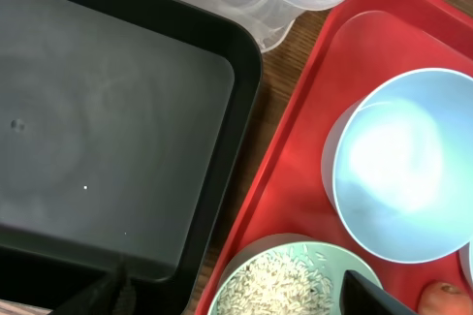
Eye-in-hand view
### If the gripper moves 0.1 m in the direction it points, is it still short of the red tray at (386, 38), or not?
Yes

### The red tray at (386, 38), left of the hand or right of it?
I'm going with right.

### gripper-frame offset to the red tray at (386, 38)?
Go 0.106 m right, 0.062 m up and 0.171 m forward.

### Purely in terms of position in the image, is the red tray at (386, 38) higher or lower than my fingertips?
In the image, the red tray at (386, 38) appears higher than the fingertips.

